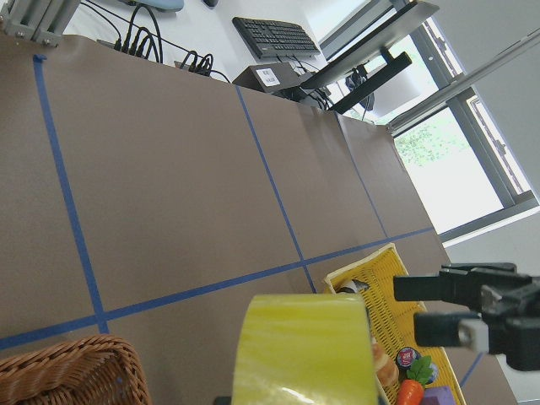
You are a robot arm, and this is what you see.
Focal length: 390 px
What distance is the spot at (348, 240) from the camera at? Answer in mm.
893 mm

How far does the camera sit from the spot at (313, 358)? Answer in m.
0.140 m

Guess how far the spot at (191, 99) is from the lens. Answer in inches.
27.6 in

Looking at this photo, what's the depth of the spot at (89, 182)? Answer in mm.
484 mm

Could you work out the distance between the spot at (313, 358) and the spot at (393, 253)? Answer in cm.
77.6 cm

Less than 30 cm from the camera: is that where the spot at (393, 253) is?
no

